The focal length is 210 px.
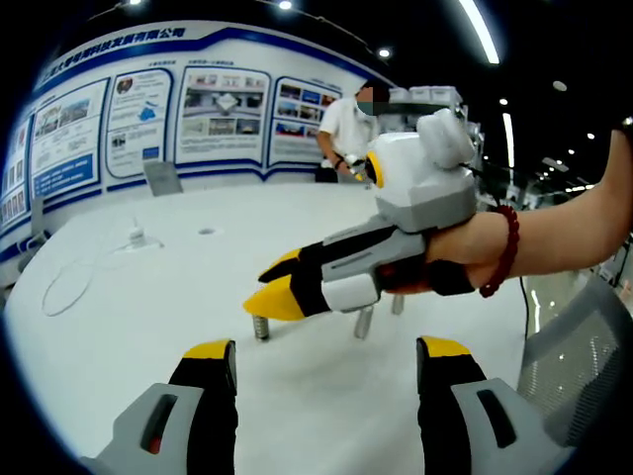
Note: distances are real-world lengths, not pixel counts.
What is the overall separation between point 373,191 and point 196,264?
1.12m

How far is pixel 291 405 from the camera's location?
0.444 feet

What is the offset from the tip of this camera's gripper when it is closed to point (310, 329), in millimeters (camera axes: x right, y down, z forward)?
(-18, 39, 108)

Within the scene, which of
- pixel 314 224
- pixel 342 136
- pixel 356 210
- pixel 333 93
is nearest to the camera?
pixel 314 224

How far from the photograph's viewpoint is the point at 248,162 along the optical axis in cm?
204.2

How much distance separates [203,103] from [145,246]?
6.288 ft

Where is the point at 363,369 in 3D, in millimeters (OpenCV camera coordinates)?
(40, 124, 176)

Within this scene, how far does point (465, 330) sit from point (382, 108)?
1.55m

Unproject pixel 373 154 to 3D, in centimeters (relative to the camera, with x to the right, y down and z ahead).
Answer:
(3.3, -5.8, 12.7)

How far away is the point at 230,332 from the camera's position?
0.654 feet

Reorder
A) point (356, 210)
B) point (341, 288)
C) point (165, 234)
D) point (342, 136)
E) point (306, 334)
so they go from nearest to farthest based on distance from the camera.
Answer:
point (341, 288), point (306, 334), point (165, 234), point (356, 210), point (342, 136)

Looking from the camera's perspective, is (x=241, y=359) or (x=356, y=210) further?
(x=356, y=210)

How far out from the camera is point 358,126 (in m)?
1.35

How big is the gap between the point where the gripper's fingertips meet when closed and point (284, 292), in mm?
41

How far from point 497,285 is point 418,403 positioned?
4.90 inches

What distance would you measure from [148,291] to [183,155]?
76.50 inches

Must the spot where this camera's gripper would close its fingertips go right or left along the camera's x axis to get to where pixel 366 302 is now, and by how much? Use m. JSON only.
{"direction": "right", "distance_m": 0.022}

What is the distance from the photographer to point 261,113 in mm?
1871

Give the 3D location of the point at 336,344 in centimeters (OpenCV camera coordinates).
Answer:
(1.5, 10.9, 20.5)

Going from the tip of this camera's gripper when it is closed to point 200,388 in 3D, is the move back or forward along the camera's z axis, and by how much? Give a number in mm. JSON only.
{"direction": "back", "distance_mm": 61}

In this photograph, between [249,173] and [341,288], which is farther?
[249,173]

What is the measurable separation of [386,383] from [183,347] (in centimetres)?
20.7

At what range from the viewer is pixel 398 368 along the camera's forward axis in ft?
0.58

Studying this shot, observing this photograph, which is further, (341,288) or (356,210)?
(356,210)

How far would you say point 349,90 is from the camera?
2.38 metres

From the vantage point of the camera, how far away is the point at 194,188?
1772 mm

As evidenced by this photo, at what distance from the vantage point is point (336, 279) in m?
0.12
